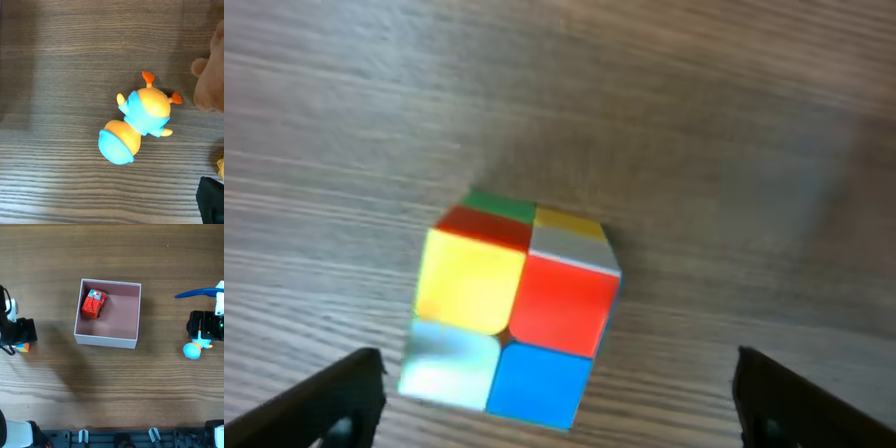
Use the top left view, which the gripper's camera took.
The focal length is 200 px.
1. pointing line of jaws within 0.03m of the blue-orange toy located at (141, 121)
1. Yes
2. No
2
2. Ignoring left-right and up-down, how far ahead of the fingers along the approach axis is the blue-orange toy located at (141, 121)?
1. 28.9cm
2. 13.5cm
2
